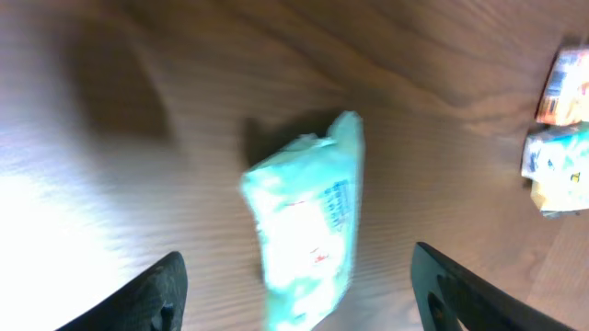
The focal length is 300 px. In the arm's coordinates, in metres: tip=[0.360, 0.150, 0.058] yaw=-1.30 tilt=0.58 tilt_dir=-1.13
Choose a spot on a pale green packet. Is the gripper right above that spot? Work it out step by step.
Pale green packet: pixel (301, 187)
Where the gripper would land: (219, 196)
Offset right in the picture: about 0.030 m
Offset up in the picture: about 0.009 m
Picture right, in the arm's axes = (cos(yaw), sin(yaw)) = (cos(-1.30), sin(-1.30)) = (0.267, -0.964)
Picture up, in the arm's axes = (-sin(yaw), cos(yaw)) = (0.964, 0.267)
Move = offset right * picture right + offset up * picture up = 0.030 * (0.267, -0.964) + 0.009 * (0.964, 0.267) = (0.017, -0.027) m
Goal = tip + move = (0.360, 0.150) + (0.017, -0.027) = (0.377, 0.123) m
Distance to move = sqrt(0.017^2 + (-0.027)^2) = 0.032 m
Lined up (within 0.02 m)? 0.032 >= 0.02, so no
